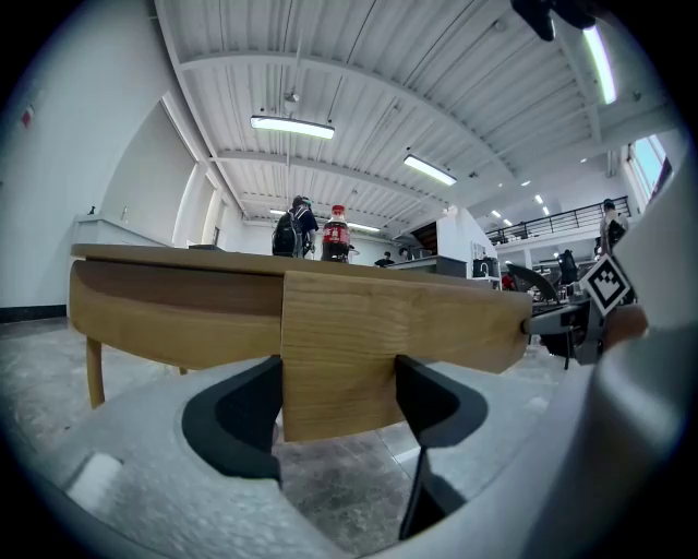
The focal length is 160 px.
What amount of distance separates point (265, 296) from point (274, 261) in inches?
1.45

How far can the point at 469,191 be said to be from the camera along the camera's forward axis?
3.158 metres

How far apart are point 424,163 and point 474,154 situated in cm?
105.8

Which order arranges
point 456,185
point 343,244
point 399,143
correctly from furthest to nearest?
1. point 456,185
2. point 399,143
3. point 343,244

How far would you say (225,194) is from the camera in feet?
11.118

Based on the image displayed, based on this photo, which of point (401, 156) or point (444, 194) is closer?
point (401, 156)

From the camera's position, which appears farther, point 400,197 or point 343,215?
point 400,197

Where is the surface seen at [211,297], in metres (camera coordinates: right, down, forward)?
(-0.128, 0.019, 0.135)

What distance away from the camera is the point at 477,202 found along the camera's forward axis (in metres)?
3.062

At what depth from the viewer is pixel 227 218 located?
3884 millimetres

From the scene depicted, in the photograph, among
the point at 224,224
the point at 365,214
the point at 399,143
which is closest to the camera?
the point at 399,143

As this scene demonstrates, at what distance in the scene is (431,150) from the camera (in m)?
2.279

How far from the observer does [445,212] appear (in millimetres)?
3951

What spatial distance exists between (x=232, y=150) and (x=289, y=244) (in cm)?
272.5

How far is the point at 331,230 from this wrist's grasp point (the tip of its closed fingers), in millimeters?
263

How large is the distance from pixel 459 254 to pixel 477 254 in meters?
1.883

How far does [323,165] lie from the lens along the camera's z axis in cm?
288.7

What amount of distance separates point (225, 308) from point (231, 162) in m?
4.190

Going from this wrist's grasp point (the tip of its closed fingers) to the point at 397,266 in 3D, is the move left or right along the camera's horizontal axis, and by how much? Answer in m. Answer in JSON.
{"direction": "right", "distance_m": 0.586}

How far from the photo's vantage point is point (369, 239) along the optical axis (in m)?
5.765

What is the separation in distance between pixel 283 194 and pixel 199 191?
2226 mm

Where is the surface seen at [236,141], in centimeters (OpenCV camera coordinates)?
(-193.7, -246.5, 215.8)

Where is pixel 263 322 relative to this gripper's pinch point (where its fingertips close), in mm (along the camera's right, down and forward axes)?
(-89, -8, 44)

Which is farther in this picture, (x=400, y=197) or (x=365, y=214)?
(x=365, y=214)

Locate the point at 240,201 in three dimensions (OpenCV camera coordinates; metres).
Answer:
(-2.898, -2.149, 3.983)

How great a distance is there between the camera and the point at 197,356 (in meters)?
0.131
